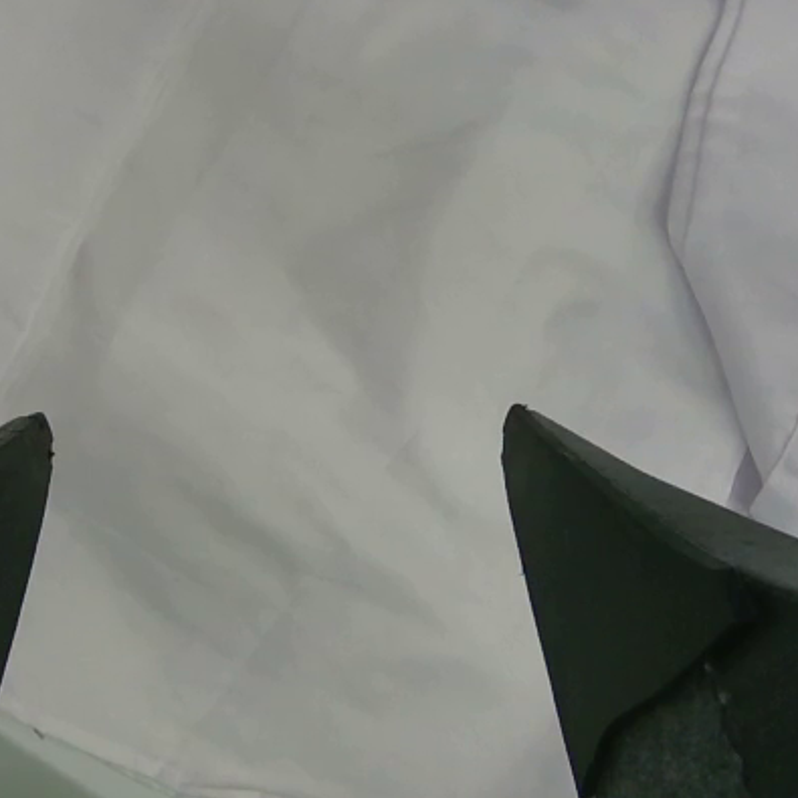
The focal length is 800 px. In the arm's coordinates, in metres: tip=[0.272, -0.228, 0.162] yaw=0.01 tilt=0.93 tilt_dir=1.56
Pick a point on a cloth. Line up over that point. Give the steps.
Cloth: at (219, 180)
Going straight down, the gripper lands at: (271, 402)
Error right in the image ~ -0.019 m
Error up in the image ~ 0.082 m
Image right, in the arm's axes = (cos(yaw), sin(yaw)) = (cos(0.01), sin(0.01)) = (1.000, 0.010)
Image up, in the arm's axes = (-sin(yaw), cos(yaw)) = (-0.010, 1.000)
Move = error right * image right + error up * image up = -0.019 * (1.000, 0.010) + 0.082 * (-0.010, 1.000) = (-0.020, 0.082) m
Target = tip + move = (0.272, -0.228) + (-0.020, 0.082) = (0.252, -0.146) m
Length of the move = sqrt((-0.020)**2 + 0.082**2) = 0.084 m
Lined up already (within 0.02 m)? 0.084 >= 0.02, so no
